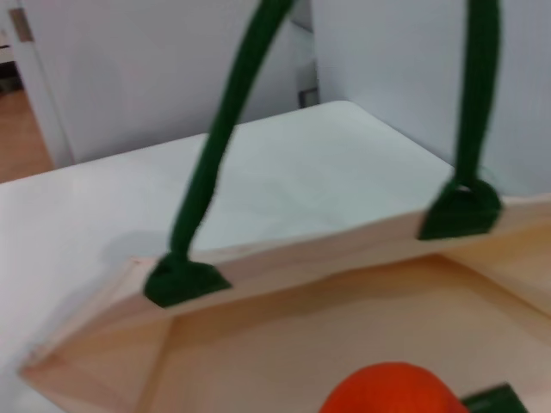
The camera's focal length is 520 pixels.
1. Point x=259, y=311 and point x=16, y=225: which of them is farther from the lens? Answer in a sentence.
In terms of distance to the camera, between point x=259, y=311 and point x=16, y=225 the larger belongs to point x=16, y=225.
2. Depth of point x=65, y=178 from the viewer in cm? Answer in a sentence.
The estimated depth of point x=65, y=178 from the camera is 71.0 centimeters.
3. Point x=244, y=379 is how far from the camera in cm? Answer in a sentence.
From where the picture was taken, point x=244, y=379 is about 38.9 centimeters away.
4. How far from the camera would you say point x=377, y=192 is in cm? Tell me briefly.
Looking through the camera, point x=377, y=192 is about 57.7 centimeters away.
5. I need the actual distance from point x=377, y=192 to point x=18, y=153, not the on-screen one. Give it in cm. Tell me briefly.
From point x=377, y=192 to point x=18, y=153 it is 198.7 centimeters.
